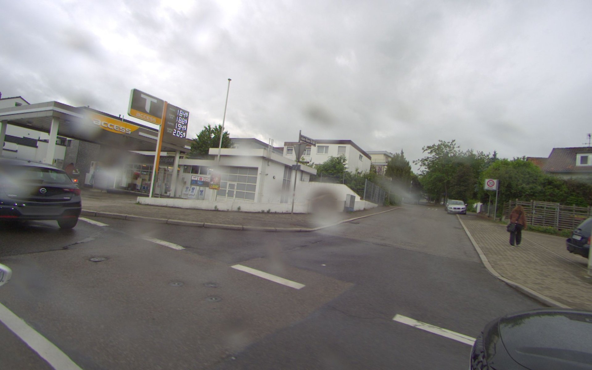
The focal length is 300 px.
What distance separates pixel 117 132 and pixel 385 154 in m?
63.1

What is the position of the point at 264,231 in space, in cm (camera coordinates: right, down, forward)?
(-109, 119, 996)

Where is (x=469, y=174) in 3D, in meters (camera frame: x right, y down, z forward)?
(26.58, -2.79, 47.08)

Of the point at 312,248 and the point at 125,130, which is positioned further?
the point at 125,130

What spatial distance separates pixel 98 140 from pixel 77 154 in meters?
8.08

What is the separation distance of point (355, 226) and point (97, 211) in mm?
9944

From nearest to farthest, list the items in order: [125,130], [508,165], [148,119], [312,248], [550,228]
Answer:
[312,248], [148,119], [550,228], [125,130], [508,165]

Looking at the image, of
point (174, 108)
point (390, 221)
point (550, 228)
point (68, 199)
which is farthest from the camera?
point (550, 228)

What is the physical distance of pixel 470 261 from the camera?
887cm

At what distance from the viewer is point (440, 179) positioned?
2398 inches

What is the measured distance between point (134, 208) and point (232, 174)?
12439 millimetres

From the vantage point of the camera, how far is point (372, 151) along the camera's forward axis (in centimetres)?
7676

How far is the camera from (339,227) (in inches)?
519

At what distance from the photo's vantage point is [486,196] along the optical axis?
30.8m

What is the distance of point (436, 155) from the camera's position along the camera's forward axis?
188 ft

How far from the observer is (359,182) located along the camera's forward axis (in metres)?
33.7

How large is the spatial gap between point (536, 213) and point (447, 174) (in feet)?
140

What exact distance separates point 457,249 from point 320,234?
4.69m

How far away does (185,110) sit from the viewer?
16.2m

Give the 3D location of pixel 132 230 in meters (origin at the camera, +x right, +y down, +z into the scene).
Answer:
(-4.23, 0.92, 7.80)

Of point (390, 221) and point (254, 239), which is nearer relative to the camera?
point (254, 239)

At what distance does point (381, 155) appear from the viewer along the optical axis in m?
75.3

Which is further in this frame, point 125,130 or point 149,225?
point 125,130
